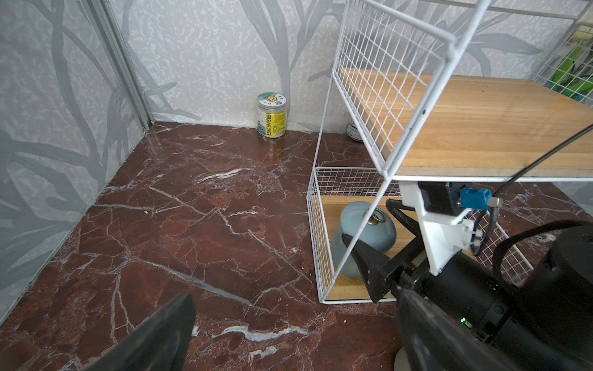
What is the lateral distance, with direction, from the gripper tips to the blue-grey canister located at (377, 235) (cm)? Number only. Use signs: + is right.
11.1
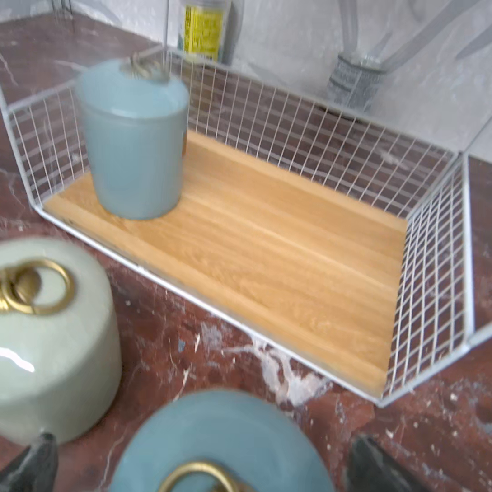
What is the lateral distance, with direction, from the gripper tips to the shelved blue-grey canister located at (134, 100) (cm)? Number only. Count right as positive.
-4.6
